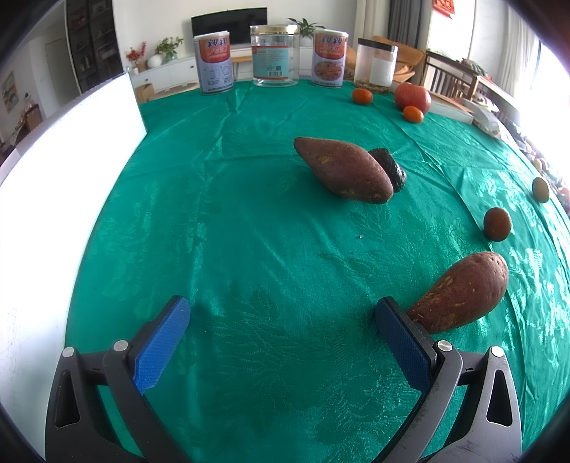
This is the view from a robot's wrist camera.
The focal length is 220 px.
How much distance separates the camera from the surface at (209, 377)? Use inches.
3.5 inches
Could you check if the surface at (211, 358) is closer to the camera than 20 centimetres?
yes
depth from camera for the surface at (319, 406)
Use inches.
3.2 inches
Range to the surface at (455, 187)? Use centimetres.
17.7 centimetres
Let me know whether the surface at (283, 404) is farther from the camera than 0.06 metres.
yes
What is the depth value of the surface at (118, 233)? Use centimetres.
14.0 centimetres
